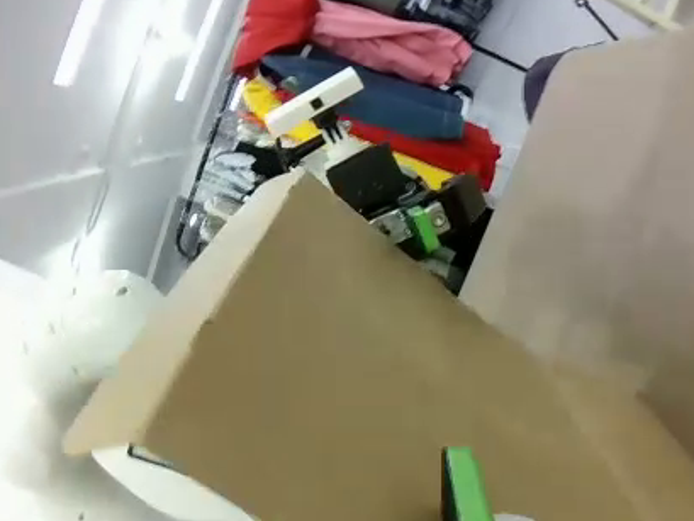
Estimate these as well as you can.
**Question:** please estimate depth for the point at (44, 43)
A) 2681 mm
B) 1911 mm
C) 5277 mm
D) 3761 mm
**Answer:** A

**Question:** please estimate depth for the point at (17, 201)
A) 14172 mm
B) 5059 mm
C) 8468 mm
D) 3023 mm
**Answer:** D

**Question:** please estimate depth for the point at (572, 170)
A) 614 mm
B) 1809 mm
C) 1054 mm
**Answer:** A

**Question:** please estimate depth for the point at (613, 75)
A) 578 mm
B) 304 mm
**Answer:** A

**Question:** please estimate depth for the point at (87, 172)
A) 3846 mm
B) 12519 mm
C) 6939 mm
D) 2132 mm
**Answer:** A

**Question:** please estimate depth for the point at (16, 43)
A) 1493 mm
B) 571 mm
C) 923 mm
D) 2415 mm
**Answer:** D

